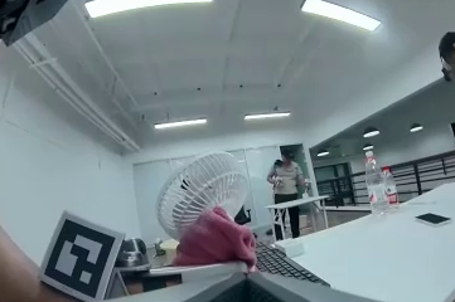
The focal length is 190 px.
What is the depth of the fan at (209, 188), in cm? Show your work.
True span ≈ 12.4 cm
Edges: (157, 209), (245, 174)
Apparent span = √((245 − 157)² + (209 − 174)²) = 95 px
Distance from the camera = focal length × true span ÷ apparent span = 190 × 12.4 ÷ 95 = 24.8 cm
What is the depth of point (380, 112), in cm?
320.8
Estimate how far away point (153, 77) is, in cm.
334.9
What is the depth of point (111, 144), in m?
3.88
